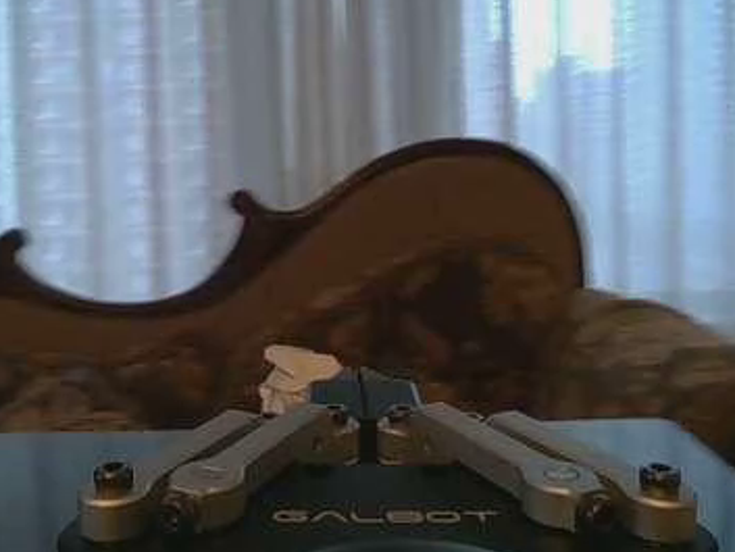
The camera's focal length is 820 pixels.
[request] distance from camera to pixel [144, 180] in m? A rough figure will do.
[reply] Depth: 2.5 m.
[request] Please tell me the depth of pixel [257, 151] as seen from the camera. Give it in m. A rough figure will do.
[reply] Depth: 2.5 m.
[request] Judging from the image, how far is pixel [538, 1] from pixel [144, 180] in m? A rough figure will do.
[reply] About 1.3 m.
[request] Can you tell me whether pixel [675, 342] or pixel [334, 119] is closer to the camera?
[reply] Should be pixel [675, 342].
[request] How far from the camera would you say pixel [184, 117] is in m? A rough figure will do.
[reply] Somewhere near 2.4 m.
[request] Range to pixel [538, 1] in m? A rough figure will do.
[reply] Somewhere near 2.5 m.
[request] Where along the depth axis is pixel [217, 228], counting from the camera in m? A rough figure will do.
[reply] About 2.5 m from the camera.
